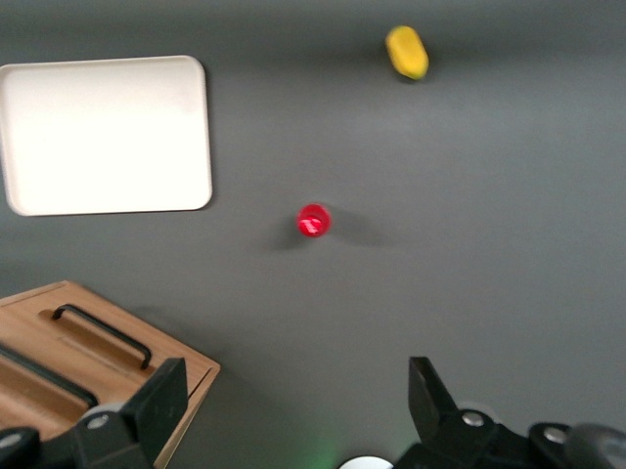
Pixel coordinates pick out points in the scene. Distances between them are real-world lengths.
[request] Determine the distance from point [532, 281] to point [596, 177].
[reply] 21.8 cm
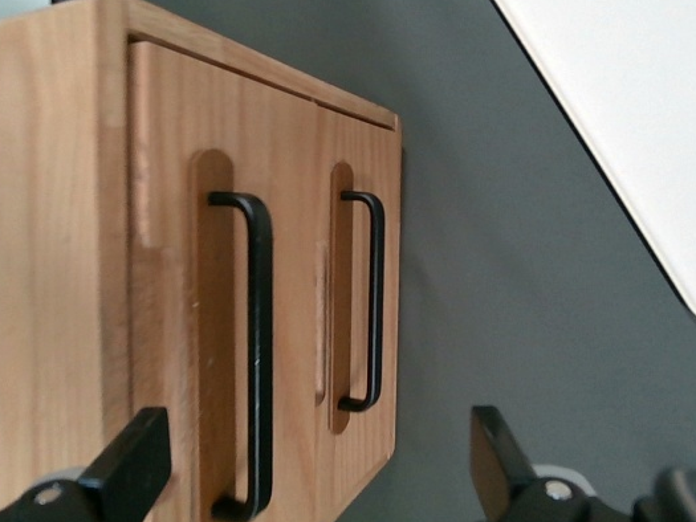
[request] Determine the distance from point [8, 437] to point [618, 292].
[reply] 43.0 cm
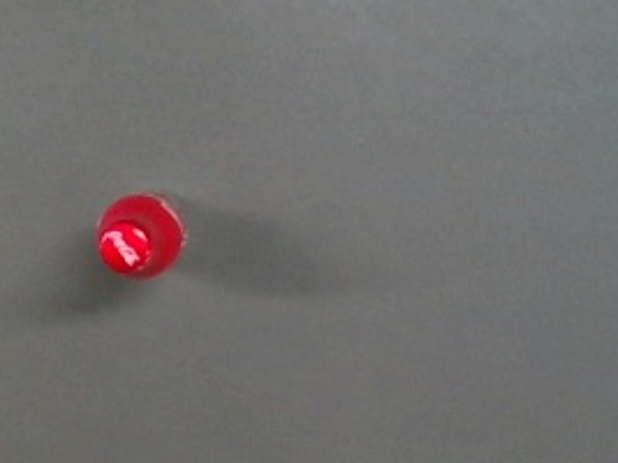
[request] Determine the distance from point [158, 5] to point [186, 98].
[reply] 6.7 cm
